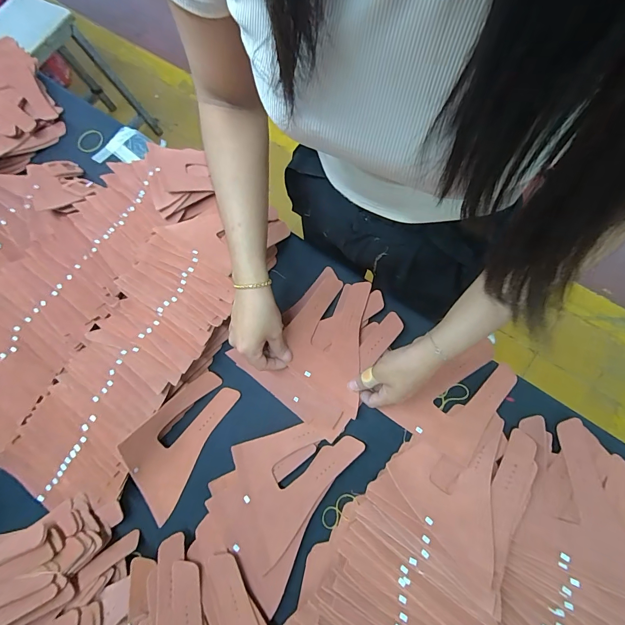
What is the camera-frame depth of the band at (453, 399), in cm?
48.0
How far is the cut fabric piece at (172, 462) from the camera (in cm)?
46.6
